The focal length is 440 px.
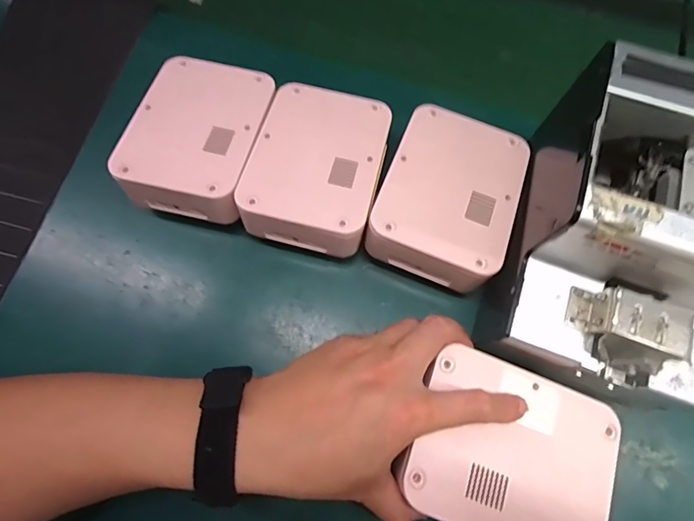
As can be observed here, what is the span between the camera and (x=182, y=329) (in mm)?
360

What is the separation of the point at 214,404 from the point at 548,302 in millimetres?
206

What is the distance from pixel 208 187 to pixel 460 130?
201 mm

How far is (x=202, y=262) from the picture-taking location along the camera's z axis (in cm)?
36.6

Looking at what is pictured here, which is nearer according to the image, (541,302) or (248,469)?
(248,469)

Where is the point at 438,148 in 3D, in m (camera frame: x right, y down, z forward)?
(0.071, -0.088, 0.338)

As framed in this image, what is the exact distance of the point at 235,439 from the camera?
0.782 ft

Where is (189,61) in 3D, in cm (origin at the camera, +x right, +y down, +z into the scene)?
(-13.6, -17.2, 36.3)

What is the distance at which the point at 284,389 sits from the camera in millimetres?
263

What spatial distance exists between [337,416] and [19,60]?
17.25 inches

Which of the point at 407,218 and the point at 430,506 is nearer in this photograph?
the point at 430,506

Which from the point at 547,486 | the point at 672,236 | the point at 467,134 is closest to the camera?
the point at 672,236

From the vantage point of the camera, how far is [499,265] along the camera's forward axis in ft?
1.014

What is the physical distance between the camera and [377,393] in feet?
0.830

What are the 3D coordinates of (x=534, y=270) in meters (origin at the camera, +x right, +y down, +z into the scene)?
(0.120, 0.005, 0.286)

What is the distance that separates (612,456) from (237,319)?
0.282 meters

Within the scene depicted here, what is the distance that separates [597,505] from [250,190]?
0.985ft

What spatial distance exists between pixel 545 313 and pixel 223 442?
0.201m

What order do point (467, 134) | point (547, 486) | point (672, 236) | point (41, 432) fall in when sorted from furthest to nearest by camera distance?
point (467, 134)
point (547, 486)
point (41, 432)
point (672, 236)

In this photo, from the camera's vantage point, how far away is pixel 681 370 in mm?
271

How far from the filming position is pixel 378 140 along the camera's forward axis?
341 mm

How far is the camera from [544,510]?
0.280m

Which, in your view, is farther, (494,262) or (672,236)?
(494,262)
